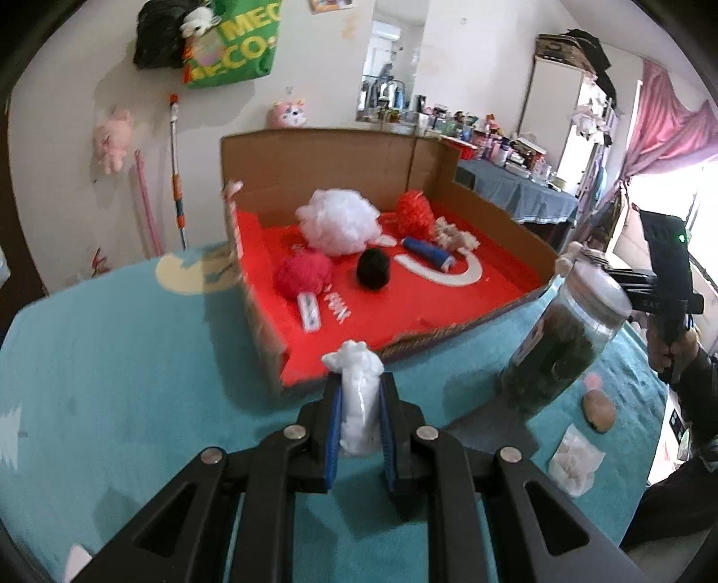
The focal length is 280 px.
> Would choosing the red ball seen at [303, 271] be an error if the request was for whichever of the red ball seen at [303, 271] and the blue roll is further right in the image?
yes
> Which appears later when sweeping across the photo from left to right, the blue roll or the red ball seen at [303, 271]?
the blue roll
